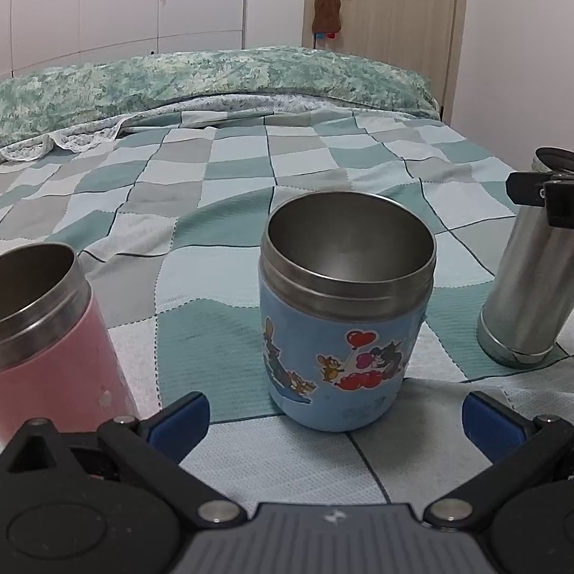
Before I do anything, I need to know how wide the blue cartoon cup located at column 345, row 262 is.
73 millimeters
What's the overall length of the blue cartoon cup located at column 345, row 262?
130 millimeters
What's the distance from my viewpoint to the pink cup located at column 23, row 332?
113 millimeters
